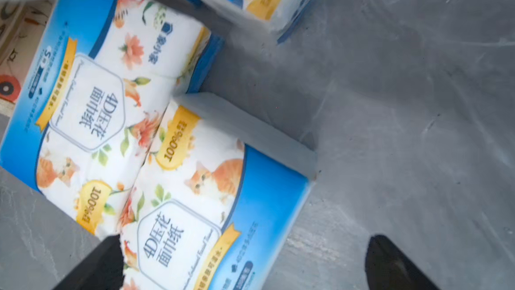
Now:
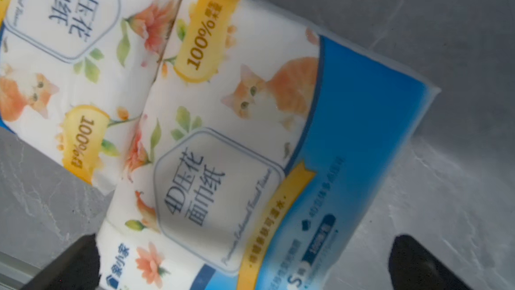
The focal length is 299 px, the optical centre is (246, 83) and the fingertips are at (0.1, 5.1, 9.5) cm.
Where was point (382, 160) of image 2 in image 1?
[280, 226]
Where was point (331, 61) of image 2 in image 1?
[251, 161]
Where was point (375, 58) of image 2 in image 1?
[279, 159]
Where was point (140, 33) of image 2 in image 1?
[136, 136]
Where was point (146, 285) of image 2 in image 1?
out of view
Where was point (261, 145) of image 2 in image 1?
[207, 212]
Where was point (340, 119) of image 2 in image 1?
[255, 198]
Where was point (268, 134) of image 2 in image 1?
[211, 206]
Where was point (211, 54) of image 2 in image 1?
[179, 152]
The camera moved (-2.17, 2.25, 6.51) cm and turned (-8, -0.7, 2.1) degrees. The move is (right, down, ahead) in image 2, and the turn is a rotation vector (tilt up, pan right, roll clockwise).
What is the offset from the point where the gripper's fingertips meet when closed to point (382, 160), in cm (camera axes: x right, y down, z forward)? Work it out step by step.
Match in image 1: (280, 226)
Lens distortion: small
Without the rotation = (280, 226) rotated by (8, 0.7, -2.1) degrees = (286, 176)
Parallax in x = 286 - 382 = -96 px
Pixels from centre = 286 - 246 = 40 px
Depth = (focal length * move right - pixels from centre * move ahead) / parallax = (299 * (-2.17) - 40 * 6.51) / (-96) = (-648.83 - 260.4) / (-96) = -909.23 / (-96) = 9.5 cm
Right of the camera = (x - centre x) * depth / focal length = (382 - 246) * 9.5 / 299 = 4.3 cm
Down from the camera = (y - centre y) * depth / focal length = (160 - 83) * 9.5 / 299 = 2.4 cm
From the fingertips = (right, down, depth) - fingertips = (4.3, 2.4, 9.5) - (0.1, 5.1, 9.5) = (4.2, -2.7, 0.0) cm
Between the fingers? no
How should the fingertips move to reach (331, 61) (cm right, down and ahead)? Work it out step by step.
Match in image 1: (251, 161)
Lens distortion: small
Without the rotation = (251, 161) rotated by (8, 0.7, -2.1) degrees = (257, 117)
Parallax in x = 257 - 331 = -74 px
Pixels from centre = 257 - 246 = 11 px
Depth = (focal length * move right - pixels from centre * move ahead) / parallax = (299 * (-2.17) - 11 * 6.51) / (-74) = (-648.83 - 71.61) / (-74) = -720.44 / (-74) = 9.7 cm
Right of the camera = (x - centre x) * depth / focal length = (331 - 246) * 9.7 / 299 = 2.8 cm
Down from the camera = (y - centre y) * depth / focal length = (61 - 83) * 9.7 / 299 = -0.7 cm
From the fingertips = (right, down, depth) - fingertips = (2.8, -0.7, 9.7) - (0.1, 5.1, 9.5) = (2.7, -5.8, 0.2) cm
Between the fingers? no
